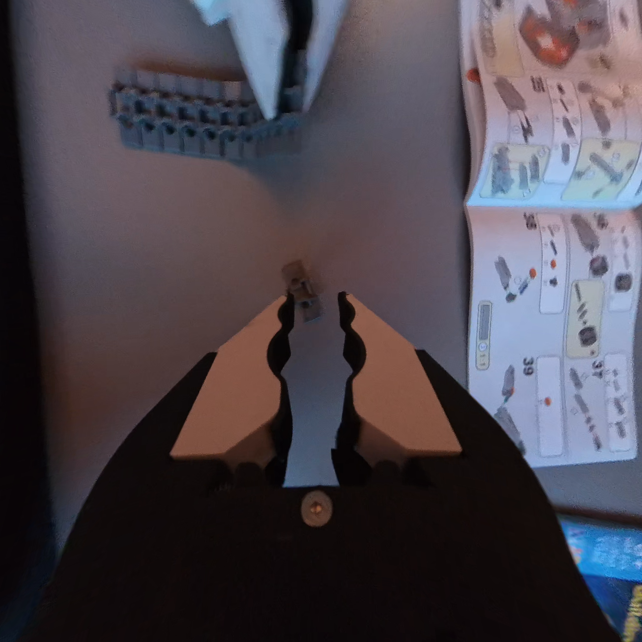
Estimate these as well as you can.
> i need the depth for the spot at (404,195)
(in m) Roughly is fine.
~0.18 meters
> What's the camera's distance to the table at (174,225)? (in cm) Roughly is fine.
~17 centimeters
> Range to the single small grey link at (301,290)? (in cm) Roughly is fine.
~17 centimeters
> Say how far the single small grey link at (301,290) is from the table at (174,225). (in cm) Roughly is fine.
~9 centimeters
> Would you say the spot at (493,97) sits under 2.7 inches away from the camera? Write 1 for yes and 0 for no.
0
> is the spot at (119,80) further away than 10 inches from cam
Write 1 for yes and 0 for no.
0
